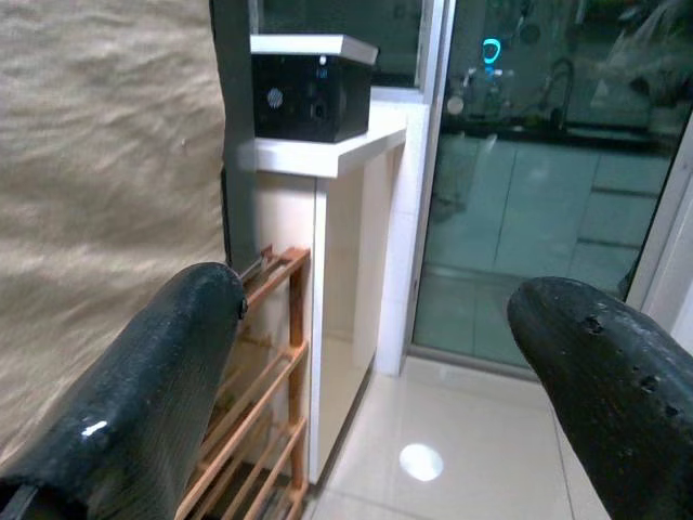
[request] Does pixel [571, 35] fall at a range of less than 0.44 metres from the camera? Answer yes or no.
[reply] No
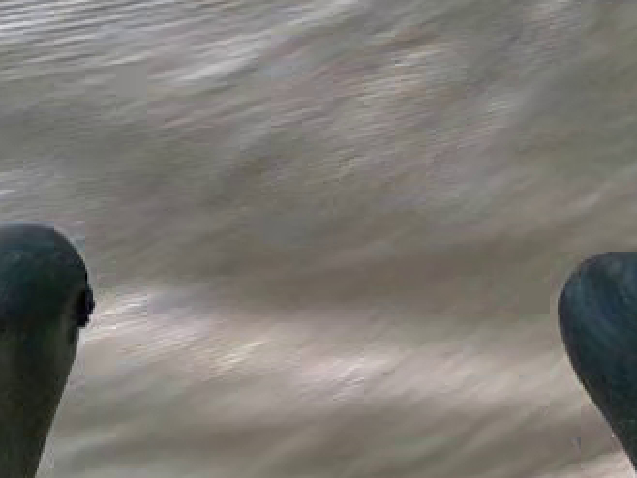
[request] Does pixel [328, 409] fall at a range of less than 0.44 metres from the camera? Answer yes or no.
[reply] Yes
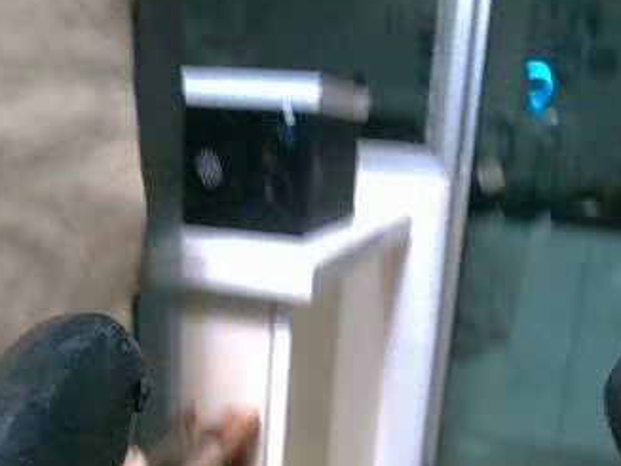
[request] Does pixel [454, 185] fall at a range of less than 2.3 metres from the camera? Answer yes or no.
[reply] Yes
